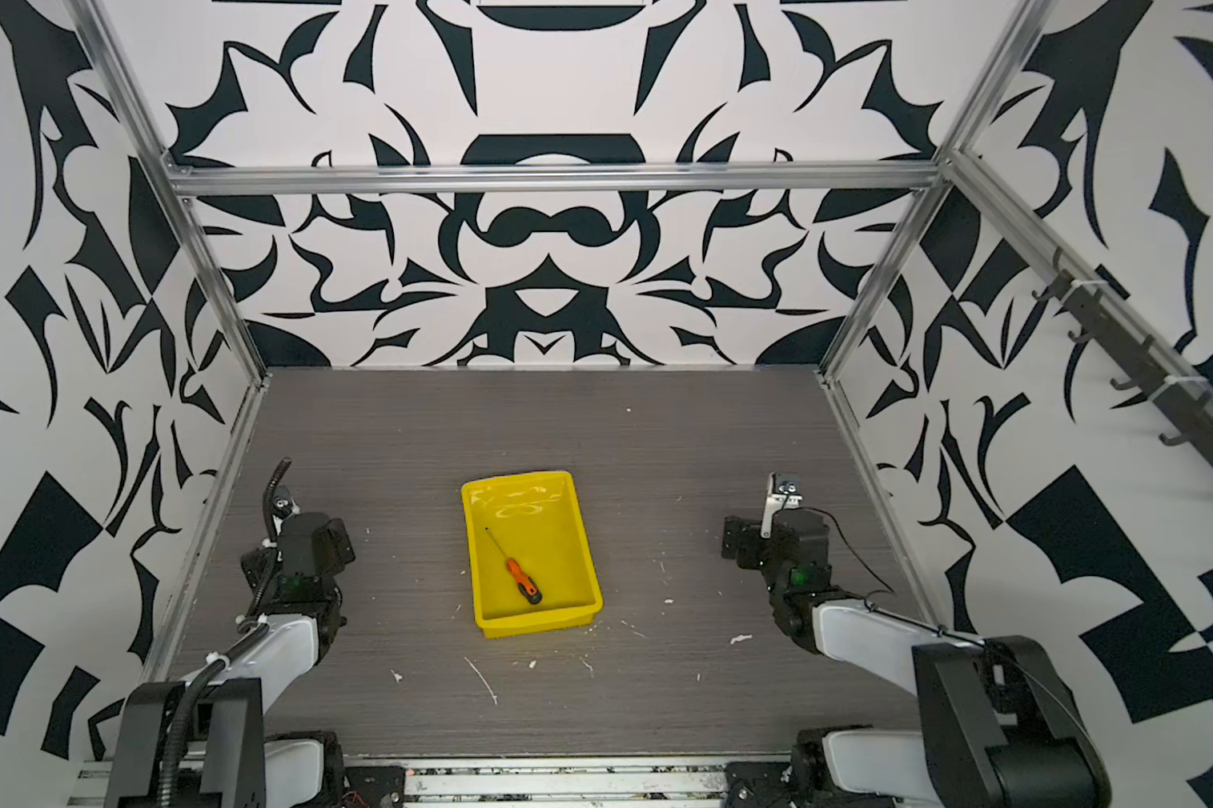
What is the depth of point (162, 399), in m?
0.974
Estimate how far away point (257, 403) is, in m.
1.235
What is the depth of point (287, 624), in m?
0.614
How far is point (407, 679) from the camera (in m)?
0.854
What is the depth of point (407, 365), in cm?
127.3
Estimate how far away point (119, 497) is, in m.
0.871
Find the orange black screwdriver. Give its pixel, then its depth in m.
(526, 588), 0.910 m
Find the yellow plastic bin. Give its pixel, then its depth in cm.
(534, 568), 94.6 cm
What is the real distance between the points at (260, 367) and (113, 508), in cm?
47.5
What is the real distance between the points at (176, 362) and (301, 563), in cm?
52.0
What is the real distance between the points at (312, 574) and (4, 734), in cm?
36.3
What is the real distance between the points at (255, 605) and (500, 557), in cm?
38.4
